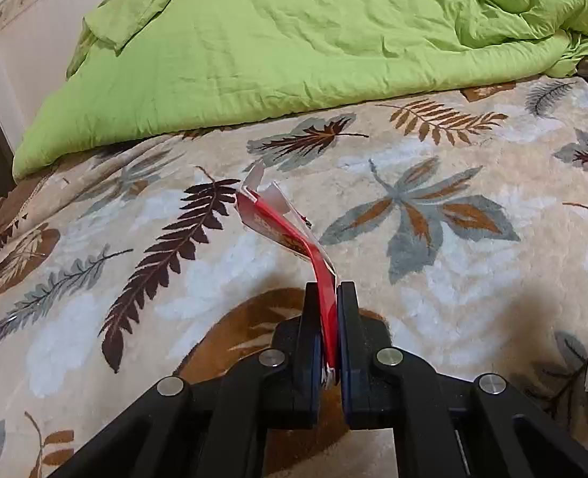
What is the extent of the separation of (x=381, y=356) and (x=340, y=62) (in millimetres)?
486

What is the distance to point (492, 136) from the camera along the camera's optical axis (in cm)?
31.0

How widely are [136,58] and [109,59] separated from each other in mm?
68

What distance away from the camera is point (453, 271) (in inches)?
7.91

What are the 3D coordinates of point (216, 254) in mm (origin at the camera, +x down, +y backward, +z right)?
(13, -265, -63)

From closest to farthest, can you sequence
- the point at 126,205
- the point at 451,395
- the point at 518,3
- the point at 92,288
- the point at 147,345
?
1. the point at 451,395
2. the point at 147,345
3. the point at 92,288
4. the point at 126,205
5. the point at 518,3

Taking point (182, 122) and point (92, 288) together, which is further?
point (182, 122)

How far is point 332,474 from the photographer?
0.406ft

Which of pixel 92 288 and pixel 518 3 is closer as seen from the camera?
pixel 92 288

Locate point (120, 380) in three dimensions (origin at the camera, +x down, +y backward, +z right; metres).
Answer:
(0.091, -0.174, -0.111)

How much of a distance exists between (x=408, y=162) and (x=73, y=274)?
0.362m

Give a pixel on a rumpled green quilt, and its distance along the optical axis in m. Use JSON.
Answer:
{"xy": [310, 28], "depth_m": 0.470}

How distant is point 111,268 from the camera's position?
10.53 inches

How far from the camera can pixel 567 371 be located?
0.394 feet

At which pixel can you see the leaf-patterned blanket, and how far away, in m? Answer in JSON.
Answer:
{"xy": [439, 149], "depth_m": 0.319}

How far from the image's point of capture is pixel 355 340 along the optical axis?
0.089 meters

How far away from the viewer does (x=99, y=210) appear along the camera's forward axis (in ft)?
1.207

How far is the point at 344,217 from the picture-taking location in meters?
0.268

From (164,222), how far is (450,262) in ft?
0.821
